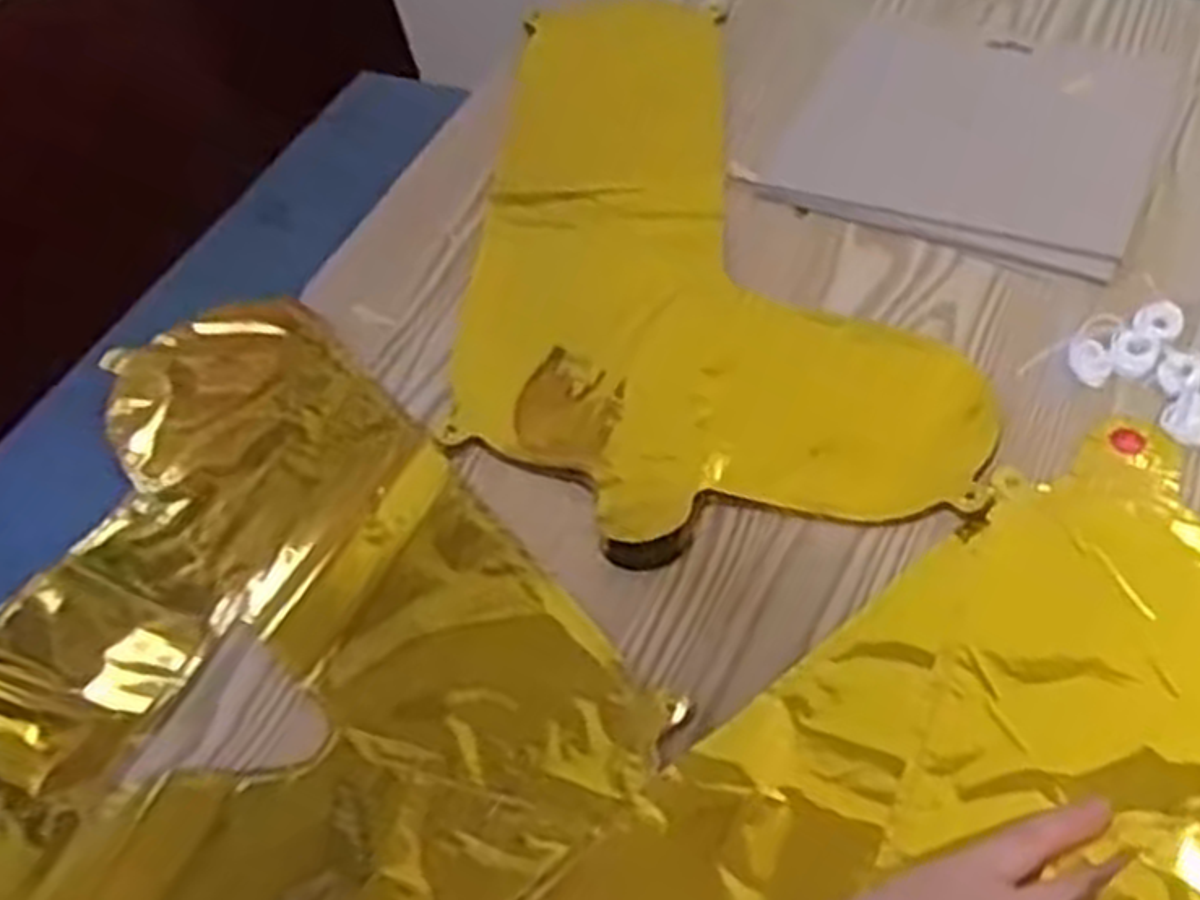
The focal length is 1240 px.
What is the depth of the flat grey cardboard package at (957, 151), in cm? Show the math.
Edge pixels: (731, 100), (1145, 201)
True size ~ 22.7 cm
Size in pixels = sqrt((1145 - 731)**2 + (201 - 100)**2) = 426 px
Depth = focal length * true size / size in pixels = 1240 * 22.7 / 426 = 66.1 cm
